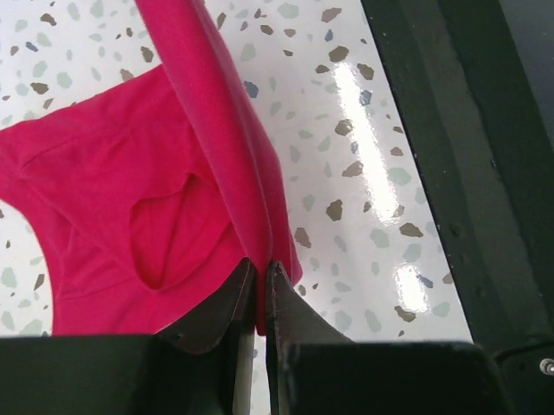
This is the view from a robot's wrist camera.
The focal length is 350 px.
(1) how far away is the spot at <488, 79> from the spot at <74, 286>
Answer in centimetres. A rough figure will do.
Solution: 43
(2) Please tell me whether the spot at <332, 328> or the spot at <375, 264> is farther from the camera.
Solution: spot at <375, 264>
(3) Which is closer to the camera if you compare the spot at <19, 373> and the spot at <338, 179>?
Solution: spot at <19, 373>
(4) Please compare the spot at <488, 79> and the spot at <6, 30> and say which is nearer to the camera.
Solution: spot at <488, 79>
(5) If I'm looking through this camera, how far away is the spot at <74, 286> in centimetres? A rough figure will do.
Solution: 34
